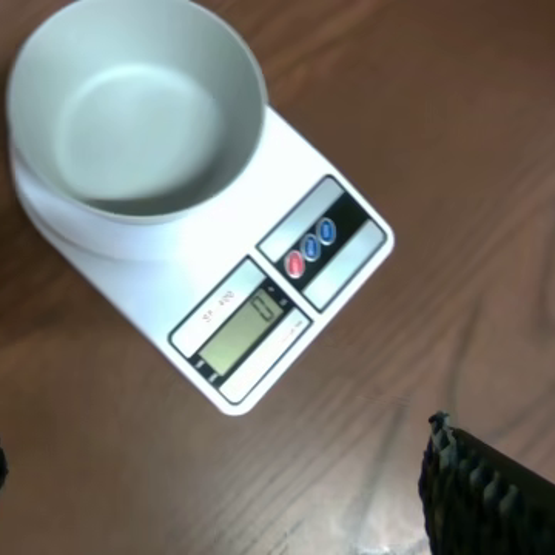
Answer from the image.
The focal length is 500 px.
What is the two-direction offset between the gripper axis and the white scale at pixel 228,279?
0.7cm to the right, then 5.4cm down
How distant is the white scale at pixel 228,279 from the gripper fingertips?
19.2cm
